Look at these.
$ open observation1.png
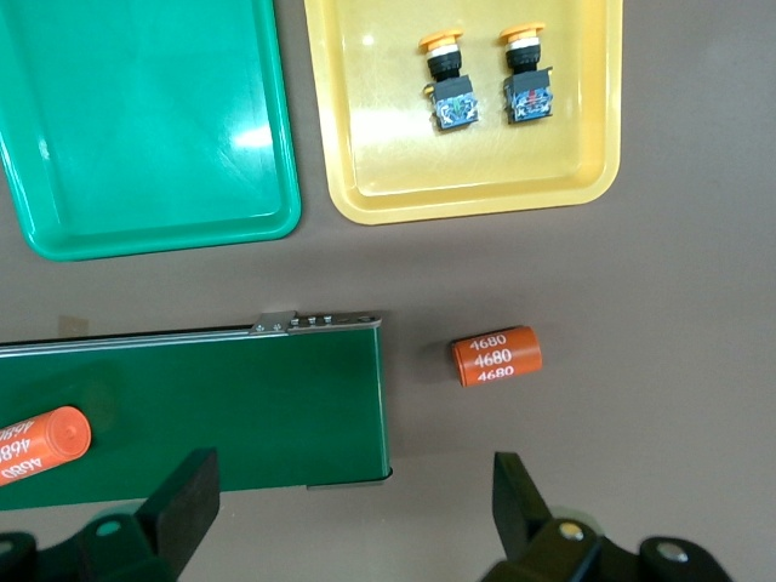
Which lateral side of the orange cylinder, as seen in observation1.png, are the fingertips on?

right

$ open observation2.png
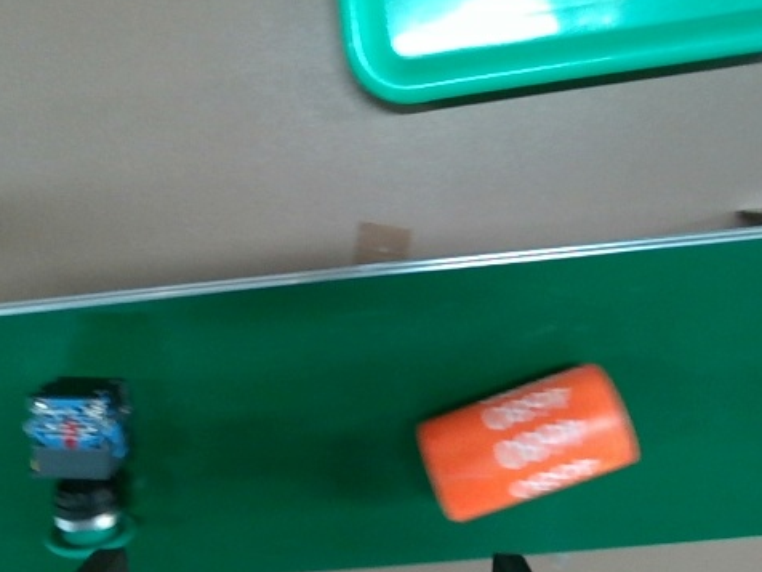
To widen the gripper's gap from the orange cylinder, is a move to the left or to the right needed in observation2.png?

left

